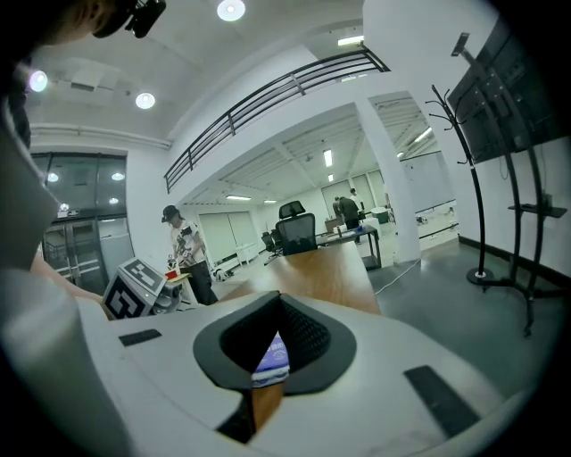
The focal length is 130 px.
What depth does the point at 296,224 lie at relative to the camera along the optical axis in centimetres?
162.9

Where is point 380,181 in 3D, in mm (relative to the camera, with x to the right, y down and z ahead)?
(3823, -1839, 4531)

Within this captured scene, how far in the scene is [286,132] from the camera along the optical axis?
1.85m

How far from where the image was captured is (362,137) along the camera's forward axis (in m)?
2.59

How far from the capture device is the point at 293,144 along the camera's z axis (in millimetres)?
2609

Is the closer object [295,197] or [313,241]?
[313,241]

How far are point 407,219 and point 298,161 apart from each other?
2858 mm

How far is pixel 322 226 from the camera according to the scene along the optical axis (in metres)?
5.05

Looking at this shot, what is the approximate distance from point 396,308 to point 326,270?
39.94 inches

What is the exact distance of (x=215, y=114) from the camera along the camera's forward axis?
237.9cm

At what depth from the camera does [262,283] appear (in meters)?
0.61

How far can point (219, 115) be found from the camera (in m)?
2.35

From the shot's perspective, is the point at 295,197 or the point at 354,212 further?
the point at 295,197

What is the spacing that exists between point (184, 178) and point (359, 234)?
3.83 m

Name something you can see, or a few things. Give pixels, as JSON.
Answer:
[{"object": "pack", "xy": [270, 357]}, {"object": "person", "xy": [187, 253]}]

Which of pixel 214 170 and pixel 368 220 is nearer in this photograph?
pixel 214 170

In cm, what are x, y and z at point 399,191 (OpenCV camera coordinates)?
(146.1, -46.4, 137.6)

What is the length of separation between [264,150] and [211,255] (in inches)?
167.12
